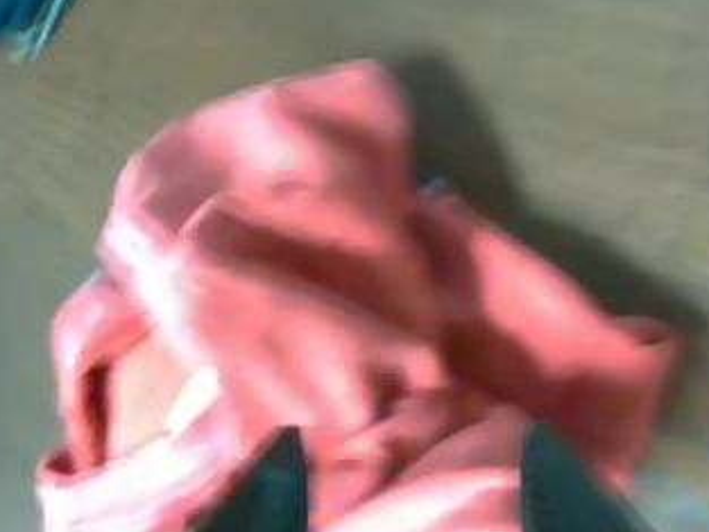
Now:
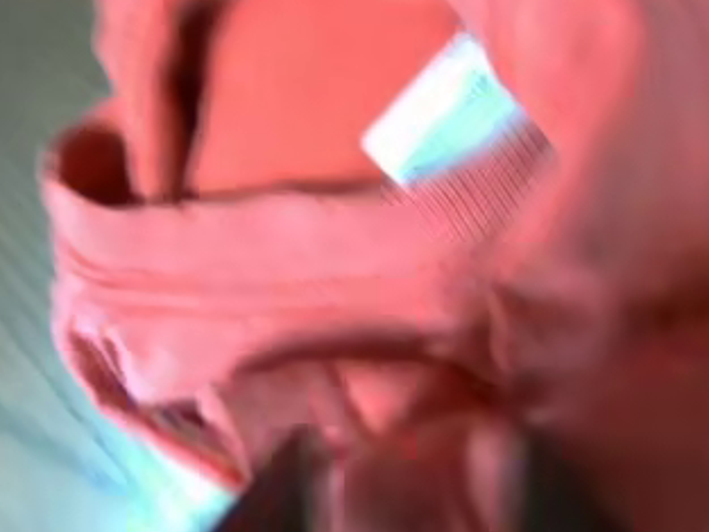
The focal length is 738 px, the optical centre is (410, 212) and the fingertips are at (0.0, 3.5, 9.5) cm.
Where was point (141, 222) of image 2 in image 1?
[82, 482]
